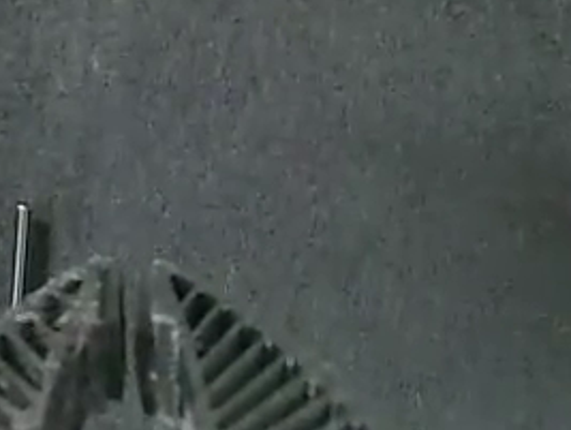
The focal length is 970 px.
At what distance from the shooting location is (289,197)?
22.8cm

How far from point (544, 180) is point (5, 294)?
0.418 ft

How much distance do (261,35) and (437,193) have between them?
0.182ft

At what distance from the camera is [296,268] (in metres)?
0.23

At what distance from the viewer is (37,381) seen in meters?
0.11

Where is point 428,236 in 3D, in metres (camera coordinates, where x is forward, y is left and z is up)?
(0.228, -0.033, -0.005)

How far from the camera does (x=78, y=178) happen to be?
22.6 cm

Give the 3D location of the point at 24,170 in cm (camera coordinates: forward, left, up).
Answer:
(22.5, 6.2, 1.1)

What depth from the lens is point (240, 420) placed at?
4.03 inches

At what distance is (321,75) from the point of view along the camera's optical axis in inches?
9.09

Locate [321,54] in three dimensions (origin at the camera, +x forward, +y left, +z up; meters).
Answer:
(0.231, -0.009, 0.038)

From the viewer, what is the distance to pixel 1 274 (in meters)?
0.22

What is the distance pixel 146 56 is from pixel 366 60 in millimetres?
52

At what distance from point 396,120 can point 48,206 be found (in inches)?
3.32

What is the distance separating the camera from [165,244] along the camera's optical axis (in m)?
0.23

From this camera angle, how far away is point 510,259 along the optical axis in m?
0.23
